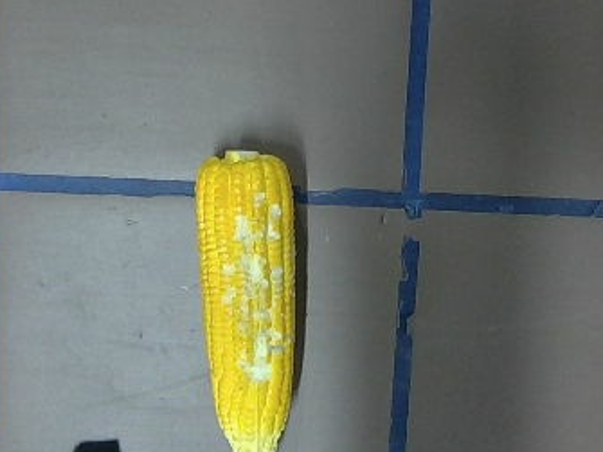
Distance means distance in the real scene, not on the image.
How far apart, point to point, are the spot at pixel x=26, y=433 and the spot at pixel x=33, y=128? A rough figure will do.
7 inches.
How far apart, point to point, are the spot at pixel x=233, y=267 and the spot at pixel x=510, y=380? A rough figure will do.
7 inches.
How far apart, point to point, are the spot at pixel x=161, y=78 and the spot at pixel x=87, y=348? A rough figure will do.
6 inches.
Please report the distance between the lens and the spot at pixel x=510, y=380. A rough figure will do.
19 inches.
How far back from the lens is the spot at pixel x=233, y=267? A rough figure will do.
17 inches.
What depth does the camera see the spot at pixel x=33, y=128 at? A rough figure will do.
18 inches.
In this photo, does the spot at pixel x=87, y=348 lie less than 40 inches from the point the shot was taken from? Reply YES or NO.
YES.
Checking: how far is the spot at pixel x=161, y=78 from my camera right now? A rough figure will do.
18 inches.
